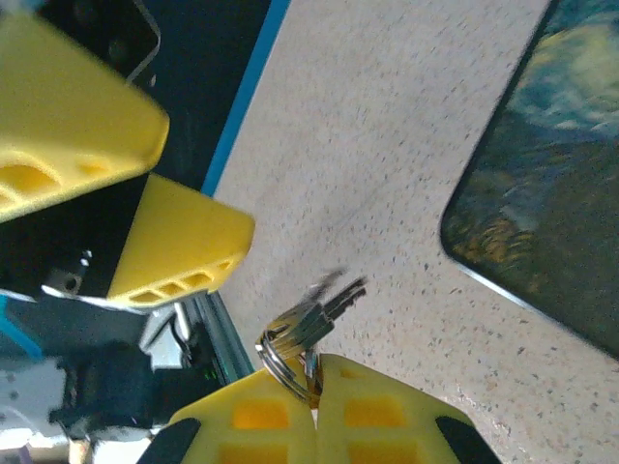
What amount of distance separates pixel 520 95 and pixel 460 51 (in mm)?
156

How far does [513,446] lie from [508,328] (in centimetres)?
5.6

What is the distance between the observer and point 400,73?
296mm

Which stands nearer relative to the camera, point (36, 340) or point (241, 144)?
point (241, 144)

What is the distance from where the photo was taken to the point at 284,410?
0.069m

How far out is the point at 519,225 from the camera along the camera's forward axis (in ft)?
0.376

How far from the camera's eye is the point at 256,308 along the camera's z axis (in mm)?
403

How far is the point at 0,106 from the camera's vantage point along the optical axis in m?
0.073

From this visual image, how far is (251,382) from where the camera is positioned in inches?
2.99

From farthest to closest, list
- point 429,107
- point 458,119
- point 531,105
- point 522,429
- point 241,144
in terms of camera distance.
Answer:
point 241,144 → point 429,107 → point 458,119 → point 522,429 → point 531,105

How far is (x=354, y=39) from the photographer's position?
0.357 m

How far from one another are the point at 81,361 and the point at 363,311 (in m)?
0.278

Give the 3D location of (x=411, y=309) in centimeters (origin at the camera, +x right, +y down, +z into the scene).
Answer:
(6.5, 4.8, 24.4)

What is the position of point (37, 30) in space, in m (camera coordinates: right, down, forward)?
(-0.058, -0.044, 0.079)

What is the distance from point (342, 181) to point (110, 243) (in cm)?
21.1

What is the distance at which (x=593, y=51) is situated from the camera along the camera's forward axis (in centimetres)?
10.8

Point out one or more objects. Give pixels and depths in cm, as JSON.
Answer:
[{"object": "key", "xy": [311, 324], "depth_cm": 8.7}]

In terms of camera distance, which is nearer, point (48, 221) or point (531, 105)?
point (531, 105)
